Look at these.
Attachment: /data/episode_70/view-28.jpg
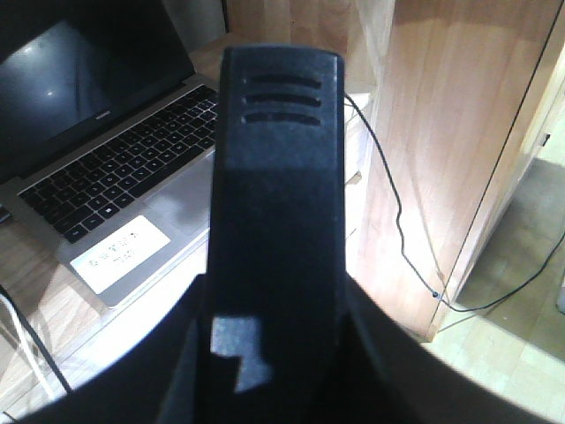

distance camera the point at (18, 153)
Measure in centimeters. 51.3
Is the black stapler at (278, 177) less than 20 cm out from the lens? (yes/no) Yes
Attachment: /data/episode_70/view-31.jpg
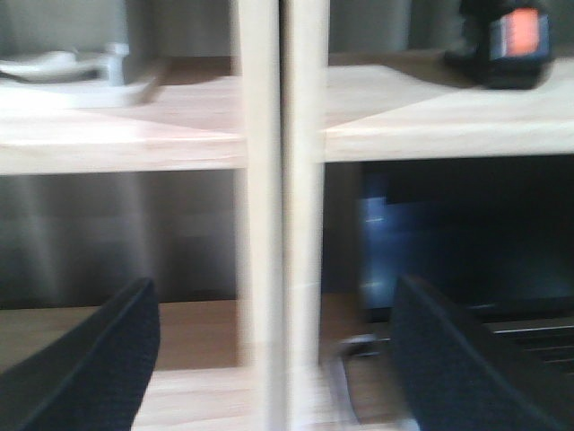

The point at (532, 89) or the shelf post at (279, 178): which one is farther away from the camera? point at (532, 89)
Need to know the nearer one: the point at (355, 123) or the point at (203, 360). point at (355, 123)
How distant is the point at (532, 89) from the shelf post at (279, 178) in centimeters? 20.8
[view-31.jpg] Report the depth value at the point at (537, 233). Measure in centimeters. 55.6
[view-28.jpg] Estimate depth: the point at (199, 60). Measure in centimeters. 70.8
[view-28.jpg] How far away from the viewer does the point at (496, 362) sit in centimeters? 112.8
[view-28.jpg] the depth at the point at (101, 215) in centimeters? 47.5
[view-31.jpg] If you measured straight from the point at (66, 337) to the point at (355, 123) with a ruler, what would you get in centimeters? 21.6
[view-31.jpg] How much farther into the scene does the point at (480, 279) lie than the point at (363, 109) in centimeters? 27.3
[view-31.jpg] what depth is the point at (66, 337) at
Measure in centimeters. 8.6
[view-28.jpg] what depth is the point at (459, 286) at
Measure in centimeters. 101.9
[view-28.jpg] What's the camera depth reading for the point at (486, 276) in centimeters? 129.7
